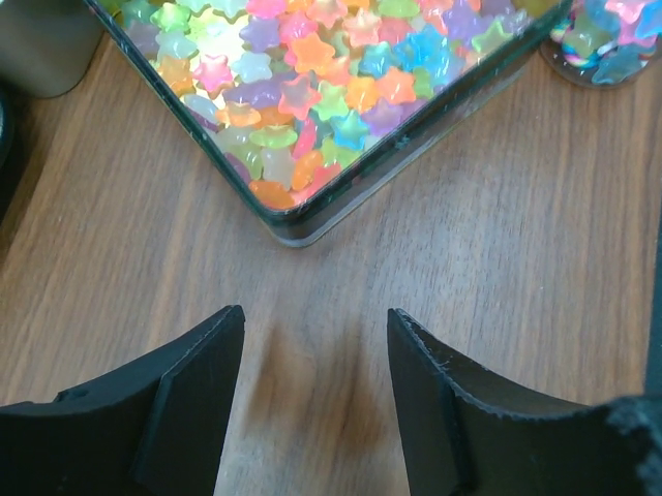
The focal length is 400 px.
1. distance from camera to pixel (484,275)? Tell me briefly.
Seen from the camera, pixel (484,275) lies at a depth of 19.6 centimeters.
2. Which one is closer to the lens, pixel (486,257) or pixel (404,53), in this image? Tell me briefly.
Between pixel (486,257) and pixel (404,53), the one more in the foreground is pixel (404,53).
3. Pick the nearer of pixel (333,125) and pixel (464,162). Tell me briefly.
In the depth comparison of pixel (333,125) and pixel (464,162), the closer one is pixel (333,125).
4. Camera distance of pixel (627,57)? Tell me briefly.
Looking through the camera, pixel (627,57) is about 19.4 centimeters away.
